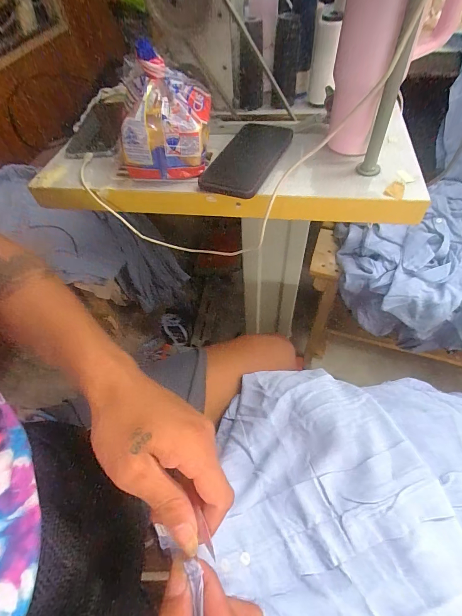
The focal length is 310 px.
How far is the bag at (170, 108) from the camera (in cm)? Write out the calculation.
Opposite edges: (145, 38), (138, 179)
Real size across the line of sight ≈ 18.5 cm
Size in the image = √((145 - 138)² + (179 - 38)²) = 141 px
Depth = focal length · real size / size in the image = 310 · 18.5 / 141 = 40.7 cm
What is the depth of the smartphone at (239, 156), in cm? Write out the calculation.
Opposite edges: (199, 188), (292, 129)
Real size across the line of sight ≈ 15.5 cm
Size in the image = √((292 - 199)² + (188 - 129)²) = 110 px
Depth = focal length · real size / size in the image = 310 · 15.5 / 110 = 43.7 cm
